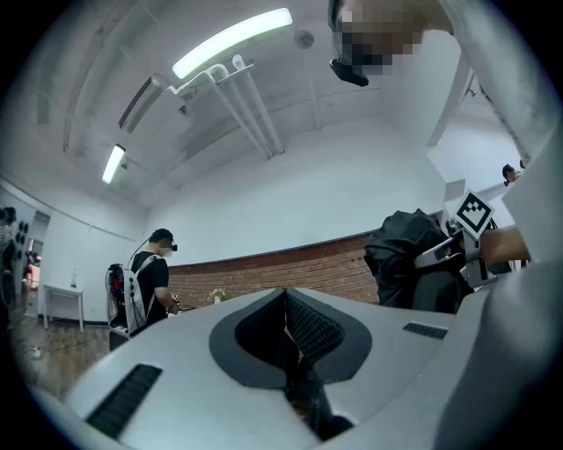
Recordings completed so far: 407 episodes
Is the brick wall seen at (265, 273) less than 3 meters from the camera? -> Yes.
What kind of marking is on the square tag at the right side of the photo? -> A black-and-white square marker pattern
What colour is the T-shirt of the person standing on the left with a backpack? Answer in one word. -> Black
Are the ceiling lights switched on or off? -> The ceiling lights are switched on.
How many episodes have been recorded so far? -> So far, 407 episodes have been recorded.
